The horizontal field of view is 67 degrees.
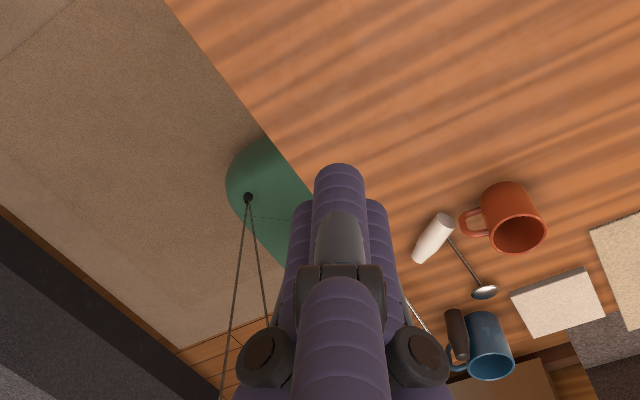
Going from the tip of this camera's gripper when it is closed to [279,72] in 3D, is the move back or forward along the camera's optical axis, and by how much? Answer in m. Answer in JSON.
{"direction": "forward", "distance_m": 0.506}

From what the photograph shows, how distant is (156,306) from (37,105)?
923 millimetres

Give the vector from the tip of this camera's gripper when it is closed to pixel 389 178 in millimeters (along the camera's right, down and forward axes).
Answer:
(99, -40, 598)

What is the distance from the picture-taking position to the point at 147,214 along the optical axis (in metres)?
1.721

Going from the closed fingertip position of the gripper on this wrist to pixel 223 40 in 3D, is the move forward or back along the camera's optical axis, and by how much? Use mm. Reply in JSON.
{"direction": "forward", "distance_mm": 484}

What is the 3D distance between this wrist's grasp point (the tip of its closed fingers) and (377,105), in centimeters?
55.0

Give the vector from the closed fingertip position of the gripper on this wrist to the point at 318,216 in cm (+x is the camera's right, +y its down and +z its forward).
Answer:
(-0.6, -0.3, -1.7)

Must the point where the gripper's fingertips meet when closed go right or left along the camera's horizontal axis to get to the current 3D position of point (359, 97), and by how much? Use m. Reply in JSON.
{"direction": "right", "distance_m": 0.048}

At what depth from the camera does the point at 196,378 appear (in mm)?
2202

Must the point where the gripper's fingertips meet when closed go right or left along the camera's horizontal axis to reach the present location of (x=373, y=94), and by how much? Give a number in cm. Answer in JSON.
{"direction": "right", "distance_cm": 6.6}

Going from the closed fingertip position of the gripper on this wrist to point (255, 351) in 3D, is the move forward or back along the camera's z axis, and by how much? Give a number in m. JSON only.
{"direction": "back", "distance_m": 0.030}

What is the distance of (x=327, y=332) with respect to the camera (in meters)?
0.070

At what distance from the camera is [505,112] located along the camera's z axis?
0.660m

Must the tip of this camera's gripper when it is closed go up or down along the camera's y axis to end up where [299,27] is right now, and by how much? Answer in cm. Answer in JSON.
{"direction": "up", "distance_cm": 22.1}

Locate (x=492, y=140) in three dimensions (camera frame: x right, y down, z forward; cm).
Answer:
(24.3, -8.4, 68.6)

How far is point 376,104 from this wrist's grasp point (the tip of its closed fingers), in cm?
55.0

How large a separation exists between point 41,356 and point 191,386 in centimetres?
70.9

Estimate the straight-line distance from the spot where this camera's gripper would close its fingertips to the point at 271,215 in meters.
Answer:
1.326

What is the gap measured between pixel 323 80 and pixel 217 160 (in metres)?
0.992

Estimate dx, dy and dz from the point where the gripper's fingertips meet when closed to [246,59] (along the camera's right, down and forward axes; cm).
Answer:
(-10.0, -18.9, 49.8)
